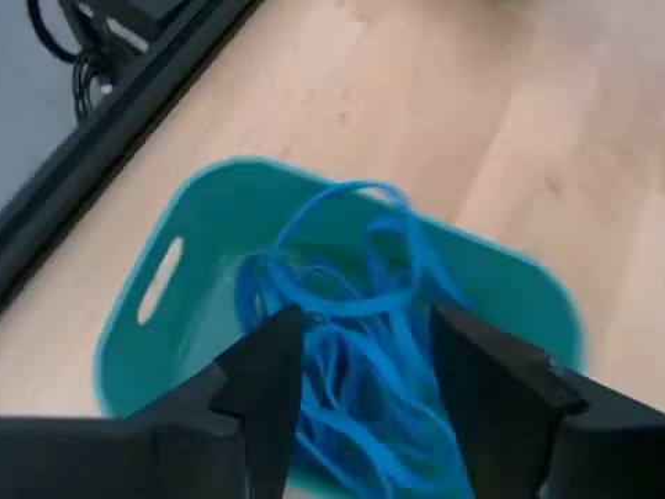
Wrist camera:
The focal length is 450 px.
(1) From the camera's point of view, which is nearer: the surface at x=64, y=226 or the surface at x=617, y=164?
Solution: surface at x=64, y=226
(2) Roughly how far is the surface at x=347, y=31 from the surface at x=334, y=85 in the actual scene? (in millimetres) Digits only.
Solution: 41
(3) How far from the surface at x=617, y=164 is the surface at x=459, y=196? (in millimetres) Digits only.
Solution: 106
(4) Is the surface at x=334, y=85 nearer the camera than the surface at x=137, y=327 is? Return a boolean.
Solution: False
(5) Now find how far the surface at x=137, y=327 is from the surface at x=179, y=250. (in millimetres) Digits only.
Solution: 35
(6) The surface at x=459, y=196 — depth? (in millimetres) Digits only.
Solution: 242
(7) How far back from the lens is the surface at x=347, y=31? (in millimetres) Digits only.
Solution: 269
